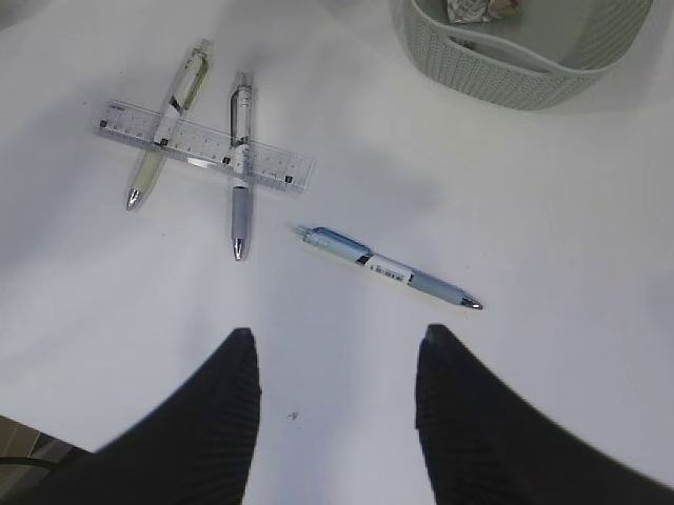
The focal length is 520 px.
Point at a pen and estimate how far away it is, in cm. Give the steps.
Location: (321, 237)
Edge pixels: (297, 227), (483, 306)
Apparent size = sqrt((483 - 297)^2 + (306 - 227)^2) = 202 px
Actual size: about 14.7 cm
Distance from the camera = focal length * actual size / apparent size = 520 * 14.7 / 202 = 37.8 cm
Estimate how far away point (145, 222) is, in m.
0.394
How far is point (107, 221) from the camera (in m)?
0.395
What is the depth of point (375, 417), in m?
0.362
